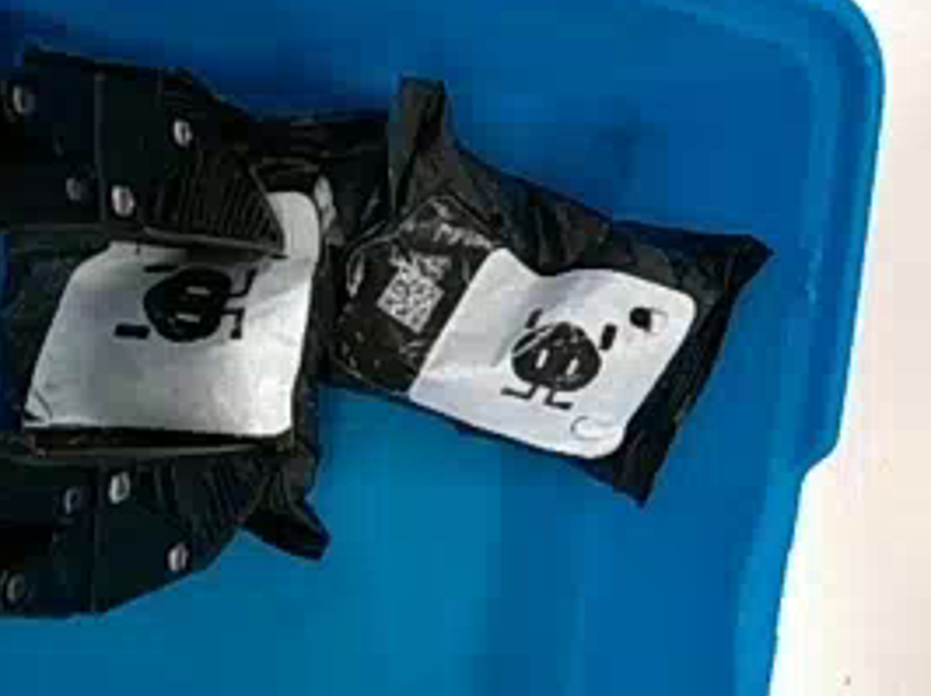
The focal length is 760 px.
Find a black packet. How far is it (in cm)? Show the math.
Position in the image: (537, 313)
Edges: (364, 221), (701, 386)
Apparent span = sqrt((701 - 364)**2 + (386 - 221)**2) = 375 px
True span ~ 10.0 cm
Distance from the camera = focal length * true span / apparent span = 760 * 10.0 / 375 = 20.3 cm
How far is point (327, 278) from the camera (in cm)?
18.5
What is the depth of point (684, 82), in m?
0.207
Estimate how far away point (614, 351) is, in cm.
20.3
